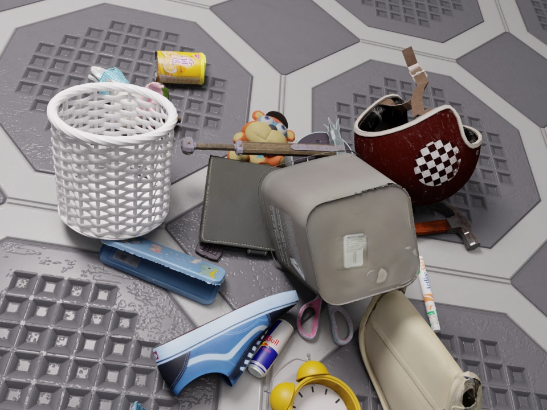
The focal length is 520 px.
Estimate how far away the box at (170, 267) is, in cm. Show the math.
Endpoints: (102, 241), (219, 288)
Actual size ≈ 20.7 cm
Size in the image = √((219 − 102)² + (288 − 241)²) = 126 px
Distance from the camera = focal length × actual size ÷ size in the image = 520 × 20.7 ÷ 126 = 85.4 cm
